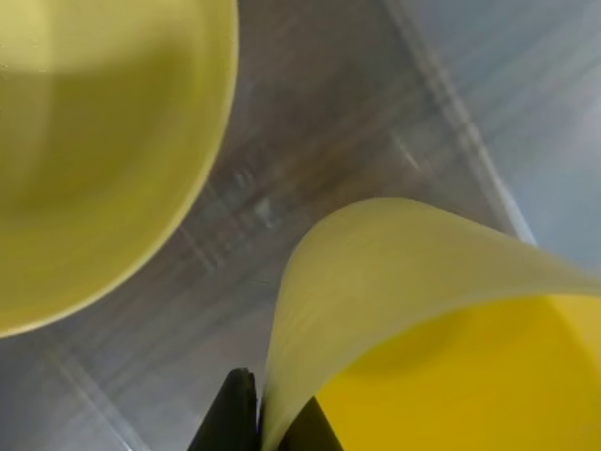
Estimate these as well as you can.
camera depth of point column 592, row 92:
0.180 m
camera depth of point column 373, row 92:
0.172 m
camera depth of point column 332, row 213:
0.180 m
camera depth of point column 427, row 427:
0.148 m
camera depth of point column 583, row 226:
0.193 m
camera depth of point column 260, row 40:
0.164 m
